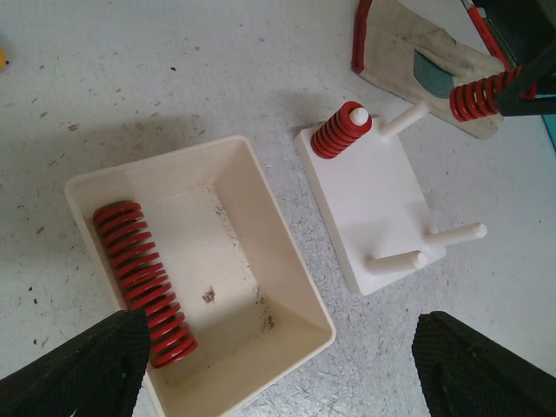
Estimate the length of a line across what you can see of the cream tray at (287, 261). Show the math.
Actual span: about 14.3 cm
Opposite edges: (155, 156), (256, 394)
Span in pixels = sqrt((256 - 155)^2 + (394 - 156)^2) = 259 px
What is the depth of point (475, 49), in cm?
47.0
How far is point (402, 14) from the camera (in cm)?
42.6
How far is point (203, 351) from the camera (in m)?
0.242
